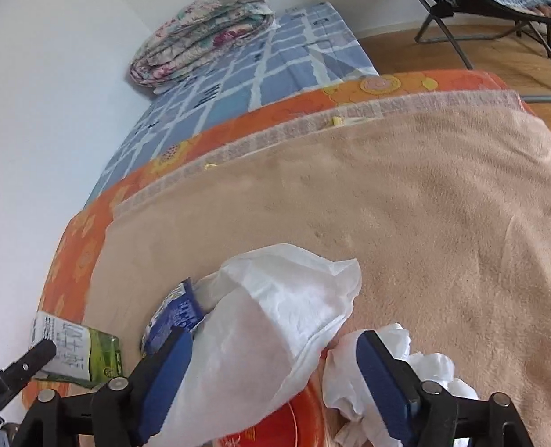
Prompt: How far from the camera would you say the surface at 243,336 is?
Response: 142 millimetres

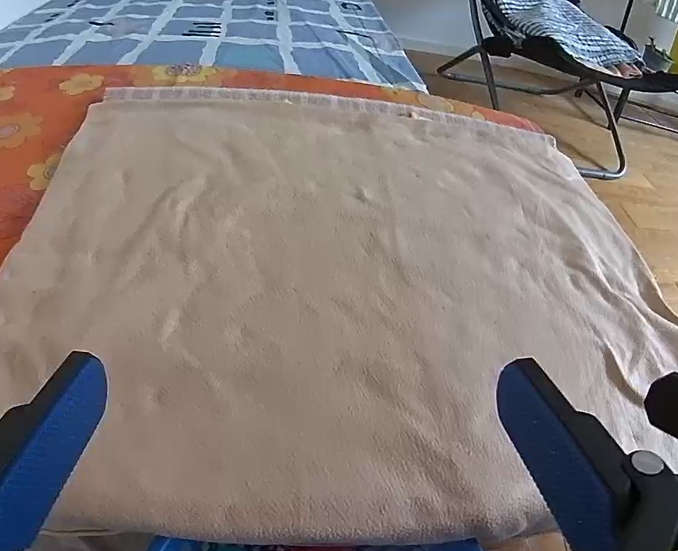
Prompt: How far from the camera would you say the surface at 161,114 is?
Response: 519 millimetres

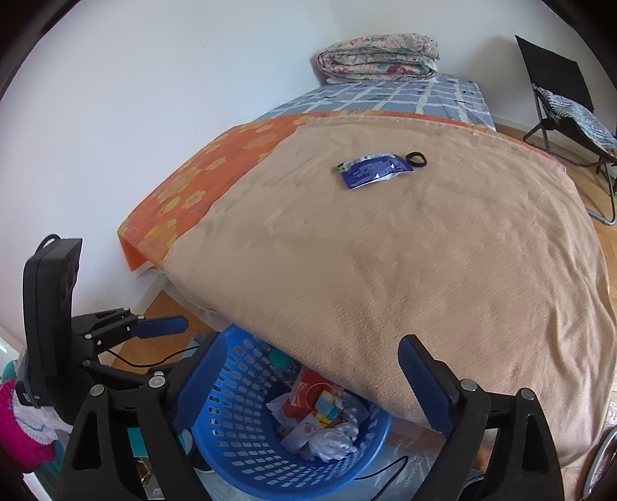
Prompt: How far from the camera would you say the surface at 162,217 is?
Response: 492 millimetres

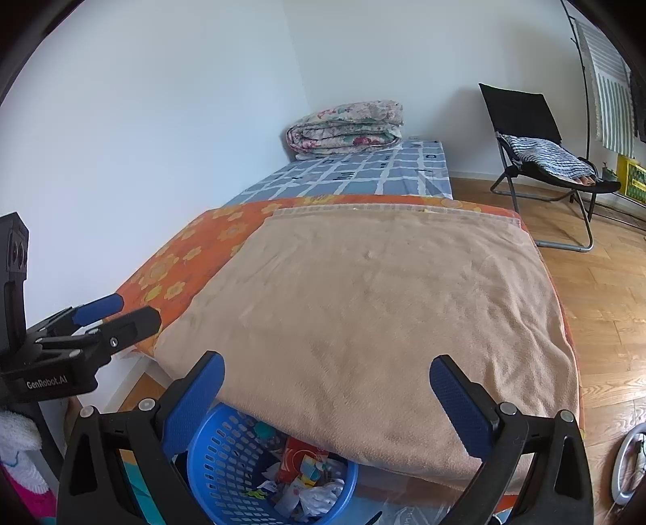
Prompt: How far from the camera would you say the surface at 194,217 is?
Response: 968 millimetres

